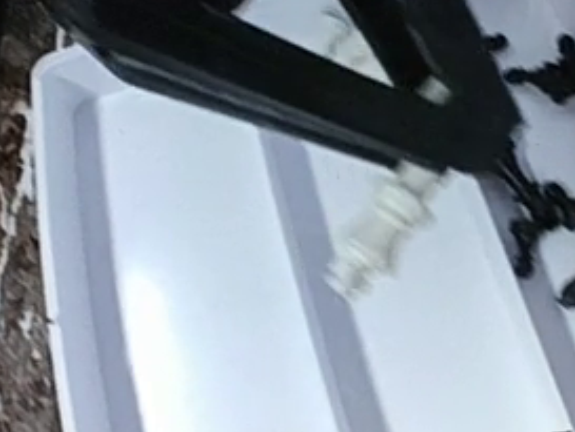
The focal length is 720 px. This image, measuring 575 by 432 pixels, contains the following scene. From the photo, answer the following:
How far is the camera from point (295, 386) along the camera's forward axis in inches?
11.68

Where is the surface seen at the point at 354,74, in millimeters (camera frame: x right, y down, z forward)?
(11, -24, 121)

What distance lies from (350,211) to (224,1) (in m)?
0.21

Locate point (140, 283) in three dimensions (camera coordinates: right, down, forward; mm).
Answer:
(-68, 31, 328)

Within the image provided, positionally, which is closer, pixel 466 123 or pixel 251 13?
pixel 466 123

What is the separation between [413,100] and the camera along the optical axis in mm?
124

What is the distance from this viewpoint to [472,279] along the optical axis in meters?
0.30

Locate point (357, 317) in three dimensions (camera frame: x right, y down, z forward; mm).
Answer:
(29, 43, 303)

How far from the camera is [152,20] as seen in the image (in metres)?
0.11

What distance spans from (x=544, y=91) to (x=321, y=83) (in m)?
0.23

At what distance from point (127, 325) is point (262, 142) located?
0.10 m

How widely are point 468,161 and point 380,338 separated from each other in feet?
0.59

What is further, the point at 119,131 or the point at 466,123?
the point at 119,131

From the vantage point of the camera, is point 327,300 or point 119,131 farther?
point 119,131

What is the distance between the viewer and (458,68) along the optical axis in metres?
0.12

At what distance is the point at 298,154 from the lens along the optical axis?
33.5 centimetres

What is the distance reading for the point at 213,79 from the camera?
0.12 metres

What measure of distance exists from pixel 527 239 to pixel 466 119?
182 mm

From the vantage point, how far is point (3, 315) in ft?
1.12

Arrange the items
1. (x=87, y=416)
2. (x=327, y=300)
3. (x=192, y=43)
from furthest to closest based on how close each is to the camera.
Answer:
(x=327, y=300)
(x=87, y=416)
(x=192, y=43)

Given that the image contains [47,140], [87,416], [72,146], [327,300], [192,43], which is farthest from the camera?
[72,146]

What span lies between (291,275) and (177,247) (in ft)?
0.18

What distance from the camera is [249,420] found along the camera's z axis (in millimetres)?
295
